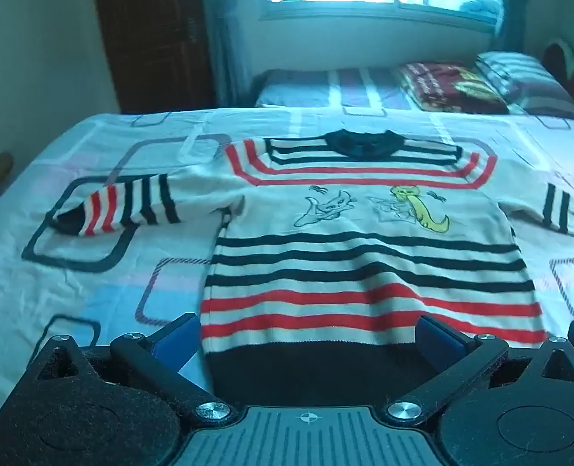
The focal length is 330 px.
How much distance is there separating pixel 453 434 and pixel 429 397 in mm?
15

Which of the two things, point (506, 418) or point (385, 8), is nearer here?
point (506, 418)

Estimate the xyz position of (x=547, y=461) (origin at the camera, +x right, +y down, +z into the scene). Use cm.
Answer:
(4.7, 4.3, 3.3)

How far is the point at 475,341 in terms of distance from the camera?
8.9cm

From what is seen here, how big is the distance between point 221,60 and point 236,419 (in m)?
2.161

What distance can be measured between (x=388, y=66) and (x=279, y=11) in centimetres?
76.0

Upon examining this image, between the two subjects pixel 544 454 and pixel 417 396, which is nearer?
pixel 544 454

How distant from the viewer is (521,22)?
1357 mm

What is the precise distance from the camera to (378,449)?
0.049m

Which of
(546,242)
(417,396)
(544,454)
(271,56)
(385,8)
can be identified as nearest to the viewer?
(544,454)

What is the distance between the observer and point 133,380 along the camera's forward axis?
0.252 ft

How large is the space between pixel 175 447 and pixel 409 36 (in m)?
2.162

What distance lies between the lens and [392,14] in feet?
5.081

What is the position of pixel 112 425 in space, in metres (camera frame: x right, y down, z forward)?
(-0.038, 0.039, 0.051)

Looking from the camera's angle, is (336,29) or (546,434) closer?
(546,434)

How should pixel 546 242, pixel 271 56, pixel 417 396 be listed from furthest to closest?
pixel 271 56 → pixel 546 242 → pixel 417 396

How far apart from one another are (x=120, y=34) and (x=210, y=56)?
28.82 inches

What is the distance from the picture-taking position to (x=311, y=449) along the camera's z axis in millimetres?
51

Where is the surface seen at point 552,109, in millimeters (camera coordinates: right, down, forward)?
(1267, -618, 1080)

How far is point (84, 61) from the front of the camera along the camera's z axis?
5.285 feet

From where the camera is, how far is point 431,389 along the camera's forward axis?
6.6 cm

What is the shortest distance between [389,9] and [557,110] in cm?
112.5

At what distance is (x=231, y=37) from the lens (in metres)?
1.736
